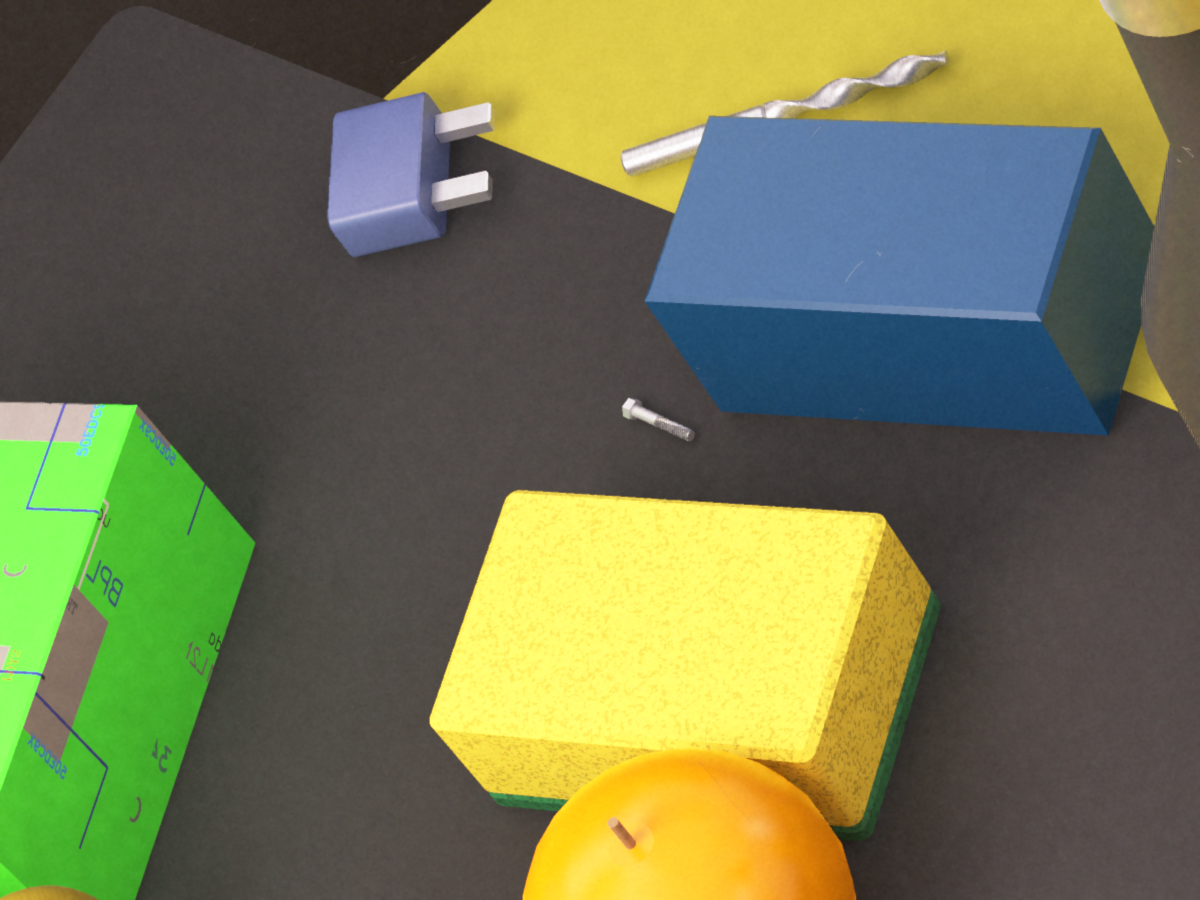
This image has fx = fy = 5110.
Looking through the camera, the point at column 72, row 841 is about 121 cm away.
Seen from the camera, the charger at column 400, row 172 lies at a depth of 130 cm.
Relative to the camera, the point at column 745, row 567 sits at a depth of 117 cm.
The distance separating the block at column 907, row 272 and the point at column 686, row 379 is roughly 9 cm.
